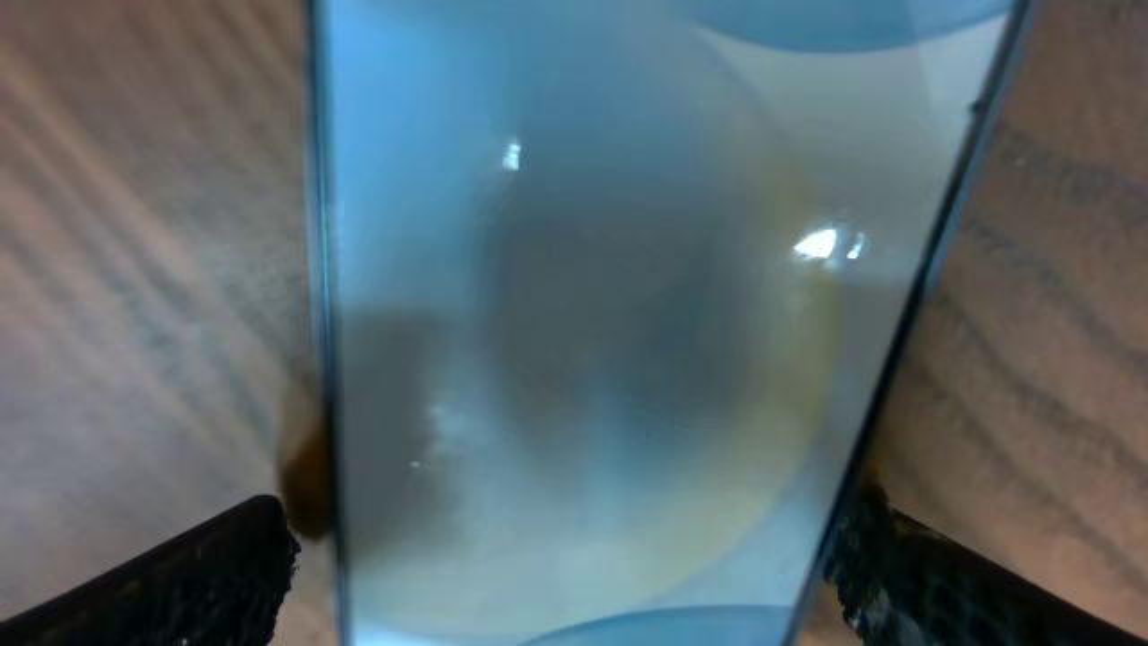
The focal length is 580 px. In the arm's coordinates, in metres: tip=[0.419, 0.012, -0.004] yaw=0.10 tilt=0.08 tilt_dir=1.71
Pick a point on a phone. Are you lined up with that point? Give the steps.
Phone: pixel (639, 185)
Where the gripper would land: (569, 529)
Error right in the picture ≈ 0.010 m
Error up in the picture ≈ 0.055 m
Picture right, in the arm's axes = (cos(yaw), sin(yaw)) = (cos(0.10), sin(0.10)) = (0.995, 0.100)
Picture up, in the arm's axes = (-sin(yaw), cos(yaw)) = (-0.100, 0.995)
Move = error right * picture right + error up * picture up = 0.010 * (0.995, 0.100) + 0.055 * (-0.100, 0.995) = (0.004, 0.056) m
Target = tip + move = (0.419, 0.012) + (0.004, 0.056) = (0.423, 0.068) m
Distance to move = sqrt(0.004^2 + 0.056^2) = 0.056 m
Lined up (within 0.02 m)? 0.056 >= 0.02, so no
